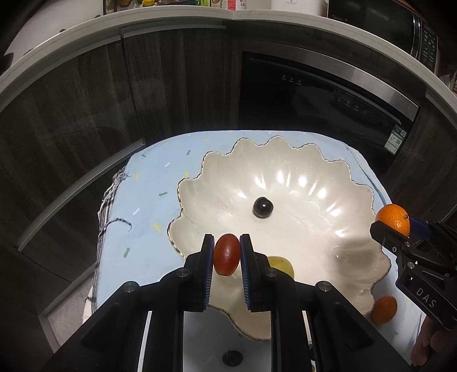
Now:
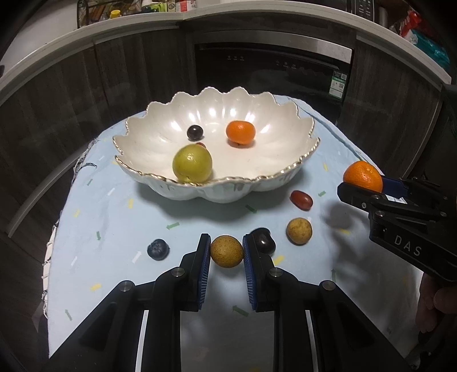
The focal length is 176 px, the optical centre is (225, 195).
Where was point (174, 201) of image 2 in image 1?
hidden
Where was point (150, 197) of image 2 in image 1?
hidden
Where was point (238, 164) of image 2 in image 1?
[310, 263]
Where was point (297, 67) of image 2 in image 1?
[359, 110]
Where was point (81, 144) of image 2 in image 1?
[103, 158]
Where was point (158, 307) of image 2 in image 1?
on the gripper
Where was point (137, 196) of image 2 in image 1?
hidden
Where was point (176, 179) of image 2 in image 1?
hidden
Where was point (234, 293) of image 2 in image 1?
out of view
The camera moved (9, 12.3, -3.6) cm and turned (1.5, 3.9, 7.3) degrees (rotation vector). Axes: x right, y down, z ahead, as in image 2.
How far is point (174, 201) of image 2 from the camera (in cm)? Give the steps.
Same point in image 1: hidden, so can't triangulate
Depth by eye ≈ 20.9 cm
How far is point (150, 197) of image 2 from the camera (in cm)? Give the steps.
Same point in image 1: hidden, so can't triangulate
Depth by eye ≈ 21.3 cm
